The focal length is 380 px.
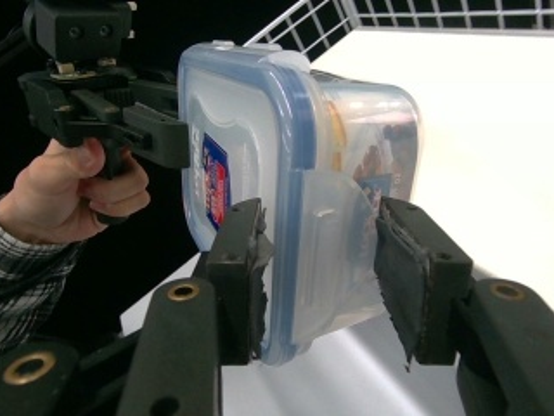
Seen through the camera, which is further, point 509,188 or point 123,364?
point 509,188

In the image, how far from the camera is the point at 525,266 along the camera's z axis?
129mm

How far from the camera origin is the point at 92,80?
235 millimetres

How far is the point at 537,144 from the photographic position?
0.551 feet

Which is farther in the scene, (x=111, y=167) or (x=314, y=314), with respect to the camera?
(x=111, y=167)

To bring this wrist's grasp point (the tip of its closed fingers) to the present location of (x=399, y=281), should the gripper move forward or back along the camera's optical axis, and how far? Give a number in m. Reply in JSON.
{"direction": "back", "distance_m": 0.026}

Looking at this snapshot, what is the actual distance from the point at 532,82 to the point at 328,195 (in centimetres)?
17.1

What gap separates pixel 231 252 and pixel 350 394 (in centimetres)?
31.5

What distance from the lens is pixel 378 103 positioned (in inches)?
4.57

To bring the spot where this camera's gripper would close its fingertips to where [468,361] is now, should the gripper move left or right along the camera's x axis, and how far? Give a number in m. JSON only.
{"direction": "right", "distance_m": 0.024}

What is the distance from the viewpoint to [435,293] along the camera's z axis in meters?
0.073

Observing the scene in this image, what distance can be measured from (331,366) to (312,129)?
327 mm

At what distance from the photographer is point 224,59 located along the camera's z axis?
143mm

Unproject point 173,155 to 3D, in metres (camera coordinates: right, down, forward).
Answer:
(-0.050, -0.026, 0.187)

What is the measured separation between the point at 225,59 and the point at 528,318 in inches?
4.93

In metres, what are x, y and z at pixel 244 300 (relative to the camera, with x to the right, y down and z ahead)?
(-0.006, 0.018, 0.074)

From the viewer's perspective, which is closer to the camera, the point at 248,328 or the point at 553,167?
the point at 248,328

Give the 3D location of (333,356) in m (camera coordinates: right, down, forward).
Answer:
(0.056, 0.147, 0.371)

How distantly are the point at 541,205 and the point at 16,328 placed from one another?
0.425m

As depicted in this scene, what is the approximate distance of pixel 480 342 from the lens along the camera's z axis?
0.213 ft

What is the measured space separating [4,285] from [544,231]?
388 millimetres

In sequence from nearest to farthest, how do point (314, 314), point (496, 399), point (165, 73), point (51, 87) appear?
point (496, 399)
point (314, 314)
point (51, 87)
point (165, 73)

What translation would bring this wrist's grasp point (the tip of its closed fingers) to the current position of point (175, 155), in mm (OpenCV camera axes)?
(-62, -32, 75)

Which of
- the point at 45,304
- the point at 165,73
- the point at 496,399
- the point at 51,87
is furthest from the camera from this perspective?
the point at 45,304

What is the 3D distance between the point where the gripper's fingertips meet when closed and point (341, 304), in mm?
30

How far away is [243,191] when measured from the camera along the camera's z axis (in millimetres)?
140

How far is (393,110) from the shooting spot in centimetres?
11.9
